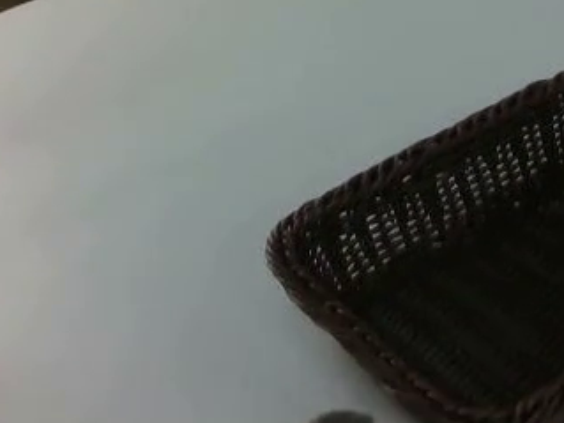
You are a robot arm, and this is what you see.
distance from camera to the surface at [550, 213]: 64.8 cm
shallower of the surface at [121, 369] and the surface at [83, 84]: The surface at [121, 369]
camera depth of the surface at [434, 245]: 62.9 cm
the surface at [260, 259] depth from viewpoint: 66.9 cm
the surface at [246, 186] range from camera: 72.9 cm
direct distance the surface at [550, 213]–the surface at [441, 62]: 21.6 cm
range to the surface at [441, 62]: 82.6 cm
